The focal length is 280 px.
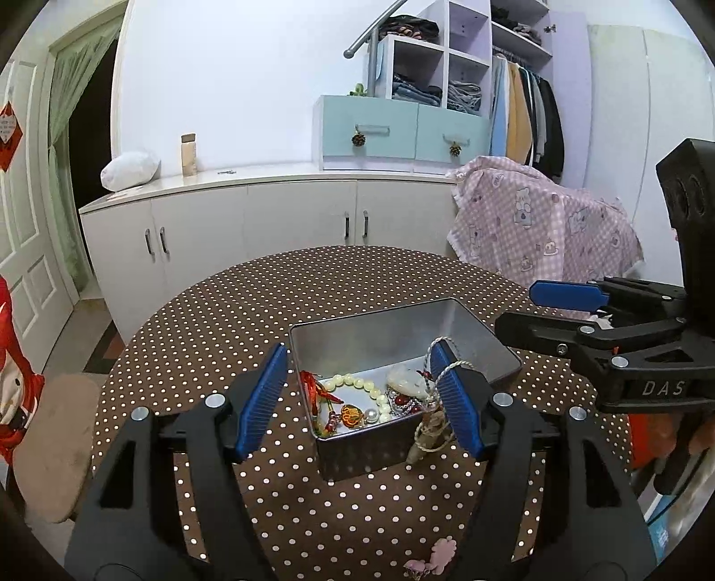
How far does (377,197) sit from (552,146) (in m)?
0.961

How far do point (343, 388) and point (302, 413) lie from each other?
0.040 m

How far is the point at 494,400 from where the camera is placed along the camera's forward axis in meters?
0.072

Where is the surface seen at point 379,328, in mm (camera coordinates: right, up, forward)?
(15, -41, 212)

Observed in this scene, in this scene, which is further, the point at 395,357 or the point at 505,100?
the point at 505,100

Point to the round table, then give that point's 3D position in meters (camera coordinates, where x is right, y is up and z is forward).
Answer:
(268, 295), at (-0.113, -0.024, 0.332)

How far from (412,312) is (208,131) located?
133.6 cm

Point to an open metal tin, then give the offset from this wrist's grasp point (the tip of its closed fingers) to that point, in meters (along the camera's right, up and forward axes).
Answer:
[384,322], offset (0.020, -0.001, 0.081)

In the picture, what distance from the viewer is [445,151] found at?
3.337 ft

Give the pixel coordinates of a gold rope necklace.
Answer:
[431,425]

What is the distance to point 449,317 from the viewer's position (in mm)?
230

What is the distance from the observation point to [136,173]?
87.4cm

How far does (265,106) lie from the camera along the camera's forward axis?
1.063 metres

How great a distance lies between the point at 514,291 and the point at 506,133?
0.952 m

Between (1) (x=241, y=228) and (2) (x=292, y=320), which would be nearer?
(2) (x=292, y=320)

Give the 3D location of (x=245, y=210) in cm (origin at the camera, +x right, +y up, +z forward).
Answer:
(-38.3, 22.0, 85.4)

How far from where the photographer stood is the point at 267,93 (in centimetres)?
103.2

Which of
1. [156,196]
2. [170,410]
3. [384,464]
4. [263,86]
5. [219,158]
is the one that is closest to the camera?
[384,464]

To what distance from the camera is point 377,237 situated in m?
1.020

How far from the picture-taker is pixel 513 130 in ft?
3.094
